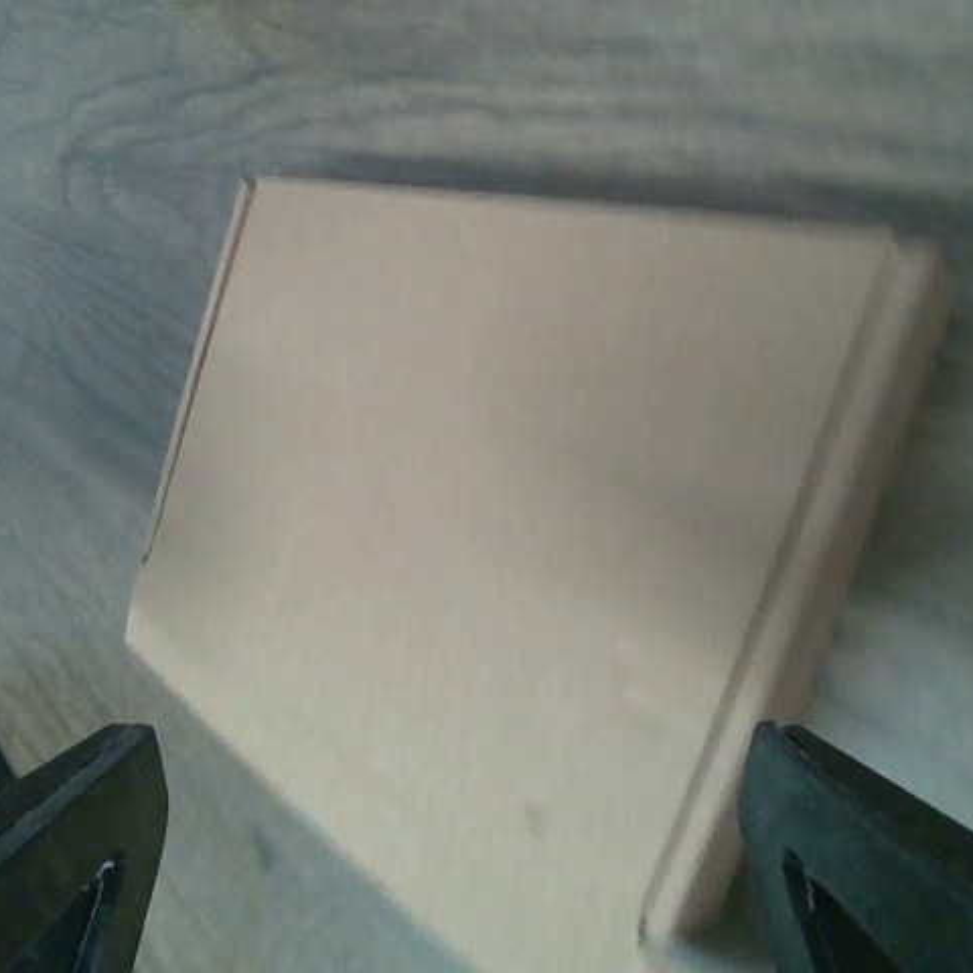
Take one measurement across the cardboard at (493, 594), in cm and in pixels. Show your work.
Real size ≈ 16.1 cm
Edge pixels: (403, 902), (607, 206)
Size in pixels = √((607 − 403)² + (902 − 206)²) = 725 px
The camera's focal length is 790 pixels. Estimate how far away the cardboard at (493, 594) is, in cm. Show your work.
Distance = focal length × real size ÷ size in pixels = 790 × 16.1 ÷ 725 = 17.5 cm
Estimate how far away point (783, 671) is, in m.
0.14
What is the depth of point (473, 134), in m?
0.24
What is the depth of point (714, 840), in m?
0.14
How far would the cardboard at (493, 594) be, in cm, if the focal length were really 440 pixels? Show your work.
Distance = focal length × real size ÷ size in pixels = 440 × 16.1 ÷ 725 = 9.8 cm
